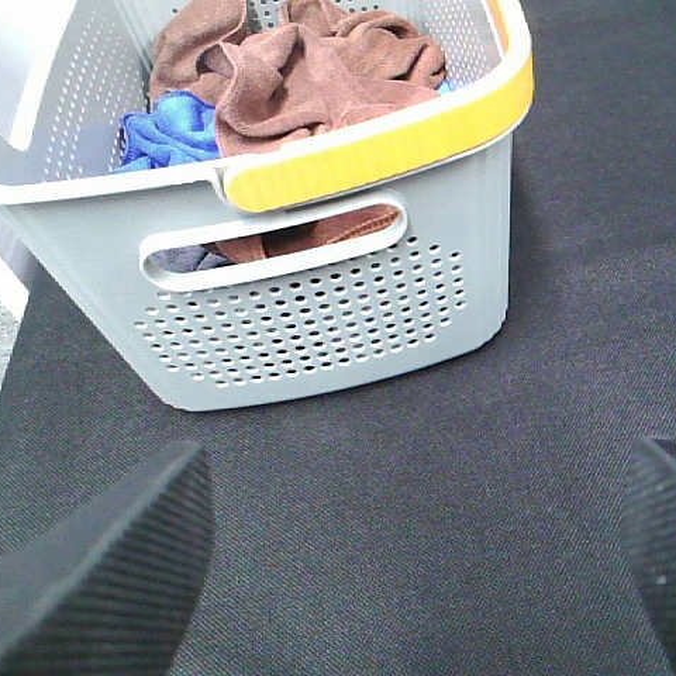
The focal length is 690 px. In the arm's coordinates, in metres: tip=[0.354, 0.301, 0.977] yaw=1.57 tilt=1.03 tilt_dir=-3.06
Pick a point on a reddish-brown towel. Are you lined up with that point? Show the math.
Reddish-brown towel: at (306, 71)
Going straight down, the gripper lands: below the picture
Offset right in the picture ≈ -0.098 m
Offset up in the picture ≈ 0.399 m
Picture right, in the arm's axes = (cos(yaw), sin(yaw)) = (cos(1.57), sin(1.57)) = (0.001, 1.000)
Picture up, in the arm's axes = (-sin(yaw), cos(yaw)) = (-1.000, 0.001)
Move = offset right × picture right + offset up × picture up = -0.098 × (0.001, 1.000) + 0.399 × (-1.000, 0.001) = (-0.399, -0.098) m
Goal = tip + move = (0.354, 0.301) + (-0.399, -0.098) = (-0.045, 0.203) m
Length of the move = √((-0.399)² + (-0.098)²) = 0.411 m
Lined up (within 0.02 m)? 0.411 ≥ 0.02, so no
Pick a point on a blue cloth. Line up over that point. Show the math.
Blue cloth: at (165, 133)
Going straight down, the gripper lands: below the picture
Offset right in the picture ≈ -0.193 m
Offset up in the picture ≈ 0.344 m
Picture right, in the arm's axes = (cos(yaw), sin(yaw)) = (cos(1.57), sin(1.57)) = (0.001, 1.000)
Picture up, in the arm's axes = (-sin(yaw), cos(yaw)) = (-1.000, 0.001)
Move = offset right × picture right + offset up × picture up = -0.193 × (0.001, 1.000) + 0.344 × (-1.000, 0.001) = (-0.344, -0.193) m
Goal = tip + move = (0.354, 0.301) + (-0.344, -0.193) = (0.010, 0.108) m
Length of the move = √((-0.344)² + (-0.193)²) = 0.394 m
Lined up before moving (within 0.02 m)? 0.394 ≥ 0.02, so no
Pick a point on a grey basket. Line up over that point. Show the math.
Grey basket: at (334, 303)
Going straight down, the gripper lands: below the picture
Offset right in the picture ≈ -0.060 m
Offset up in the picture ≈ 0.175 m
Picture right, in the arm's axes = (cos(yaw), sin(yaw)) = (cos(1.57), sin(1.57)) = (0.001, 1.000)
Picture up, in the arm's axes = (-sin(yaw), cos(yaw)) = (-1.000, 0.001)
Move = offset right × picture right + offset up × picture up = -0.060 × (0.001, 1.000) + 0.175 × (-1.000, 0.001) = (-0.175, -0.060) m
Goal = tip + move = (0.354, 0.301) + (-0.175, -0.060) = (0.179, 0.241) m
Length of the move = √((-0.175)² + (-0.060)²) = 0.185 m
Lined up before moving (within 0.02 m)? 0.185 ≥ 0.02, so no
